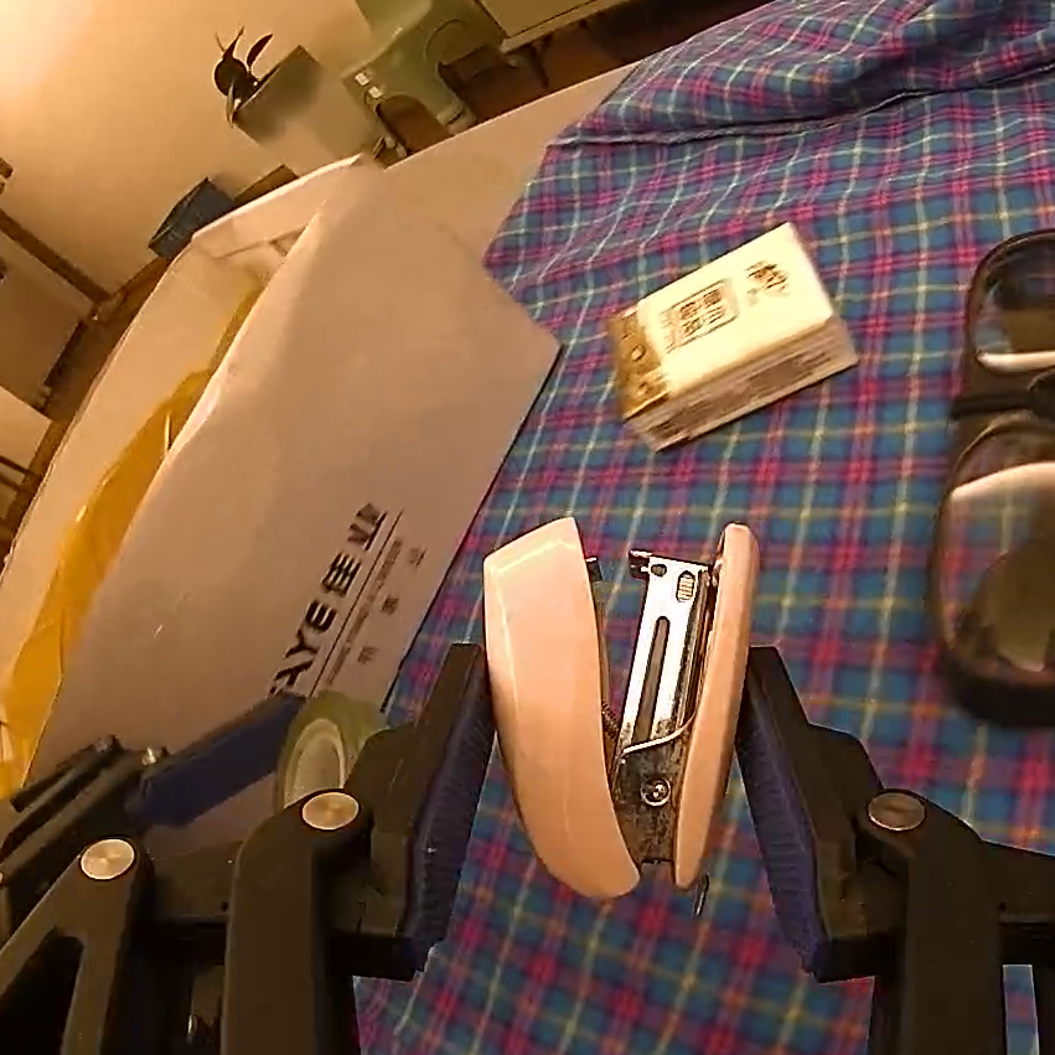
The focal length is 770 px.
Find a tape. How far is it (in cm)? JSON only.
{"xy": [327, 739], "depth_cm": 15.1}
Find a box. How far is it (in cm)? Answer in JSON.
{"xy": [363, 423], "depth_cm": 24.8}
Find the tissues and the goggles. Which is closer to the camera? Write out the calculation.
Tissues: at (737, 336), depth: about 22.7 cm
Goggles: at (1039, 497), depth: about 15.4 cm
Comparison: 15.4 < 22.7
Closer: goggles
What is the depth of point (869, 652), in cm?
18.2
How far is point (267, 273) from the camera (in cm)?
36.7
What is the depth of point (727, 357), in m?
0.225
